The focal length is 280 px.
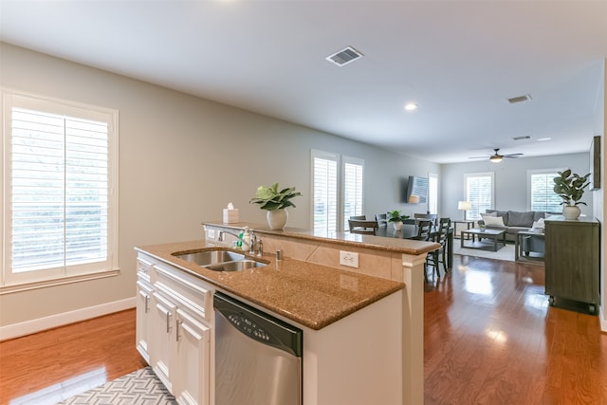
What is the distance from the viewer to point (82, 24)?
7.34 feet

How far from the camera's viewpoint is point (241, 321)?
4.11 feet

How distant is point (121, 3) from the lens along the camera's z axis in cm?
198

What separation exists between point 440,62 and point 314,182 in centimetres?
306

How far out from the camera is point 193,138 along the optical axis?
12.4ft

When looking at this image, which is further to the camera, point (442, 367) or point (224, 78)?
point (224, 78)

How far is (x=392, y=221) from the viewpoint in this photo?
14.8 feet

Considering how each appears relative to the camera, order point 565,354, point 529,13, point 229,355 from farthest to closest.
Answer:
point 565,354
point 529,13
point 229,355

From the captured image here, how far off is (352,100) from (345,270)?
113 inches

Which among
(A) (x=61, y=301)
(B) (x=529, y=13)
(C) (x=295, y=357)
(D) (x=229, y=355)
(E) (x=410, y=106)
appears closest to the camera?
(C) (x=295, y=357)

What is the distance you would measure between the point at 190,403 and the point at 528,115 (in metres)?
5.57

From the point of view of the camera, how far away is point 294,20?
2.14 m

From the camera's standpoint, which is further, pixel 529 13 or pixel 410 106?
pixel 410 106

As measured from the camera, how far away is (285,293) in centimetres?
124

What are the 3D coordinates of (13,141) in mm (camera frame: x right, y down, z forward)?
(-2656, -556, 2584)

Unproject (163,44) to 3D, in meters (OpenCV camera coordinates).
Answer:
(-1.23, -1.40, 2.49)

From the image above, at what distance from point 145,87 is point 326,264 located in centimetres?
314

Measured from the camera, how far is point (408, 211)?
28.1ft

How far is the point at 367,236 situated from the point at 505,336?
2.11 m

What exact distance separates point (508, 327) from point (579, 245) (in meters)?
1.46

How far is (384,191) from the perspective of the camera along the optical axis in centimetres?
743

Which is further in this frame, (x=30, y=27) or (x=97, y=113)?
(x=97, y=113)

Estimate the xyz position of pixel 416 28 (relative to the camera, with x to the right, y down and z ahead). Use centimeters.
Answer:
(89, -136, 221)
